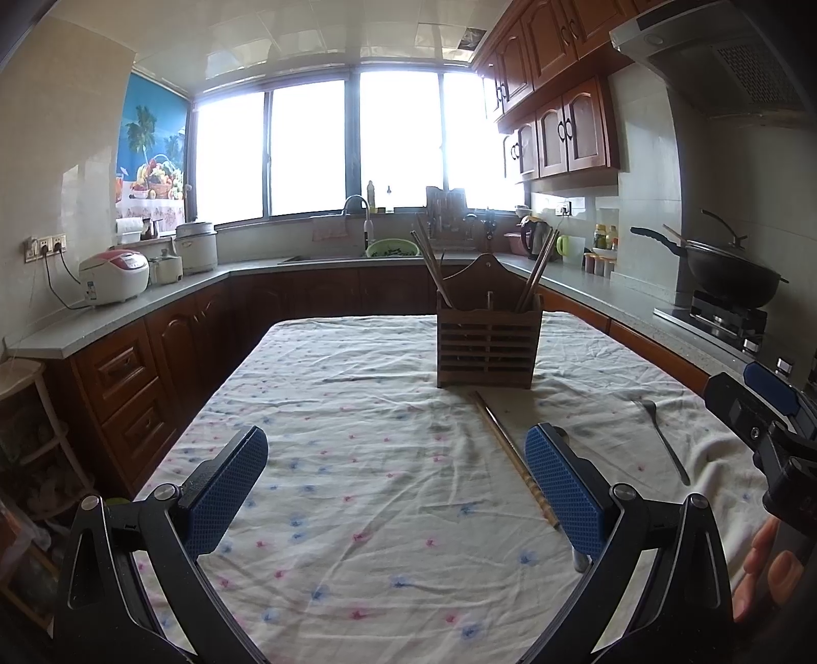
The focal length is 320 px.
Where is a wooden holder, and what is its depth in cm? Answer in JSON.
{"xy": [483, 347], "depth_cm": 42.3}
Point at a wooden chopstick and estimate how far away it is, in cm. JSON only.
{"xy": [500, 434], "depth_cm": 33.2}
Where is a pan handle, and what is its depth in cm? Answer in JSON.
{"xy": [639, 231], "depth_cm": 67.2}
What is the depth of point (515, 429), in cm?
34.2
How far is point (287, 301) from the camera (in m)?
1.588
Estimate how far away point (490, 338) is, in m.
0.418
